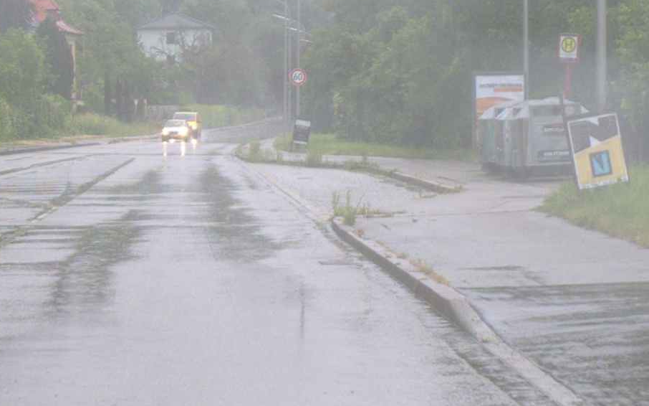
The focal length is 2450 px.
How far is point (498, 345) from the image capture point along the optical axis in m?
15.3

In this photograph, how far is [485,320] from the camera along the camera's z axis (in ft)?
54.0

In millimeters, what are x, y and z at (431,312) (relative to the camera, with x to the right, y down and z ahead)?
(756, 769, 17490)

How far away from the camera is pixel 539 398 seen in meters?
12.6

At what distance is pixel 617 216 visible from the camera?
25913 mm

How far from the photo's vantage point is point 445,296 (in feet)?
62.2

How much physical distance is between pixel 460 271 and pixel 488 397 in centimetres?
708

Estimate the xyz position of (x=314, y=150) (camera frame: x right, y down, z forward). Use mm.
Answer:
(-323, -1615, 77378)

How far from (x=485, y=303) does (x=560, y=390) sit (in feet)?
13.6

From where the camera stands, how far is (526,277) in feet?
62.2

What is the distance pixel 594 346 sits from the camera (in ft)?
48.8

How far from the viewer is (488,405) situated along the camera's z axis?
41.4ft

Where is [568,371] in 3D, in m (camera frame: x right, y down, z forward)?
(1.34, 0.93, 13.70)

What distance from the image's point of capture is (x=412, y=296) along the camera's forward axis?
18910mm
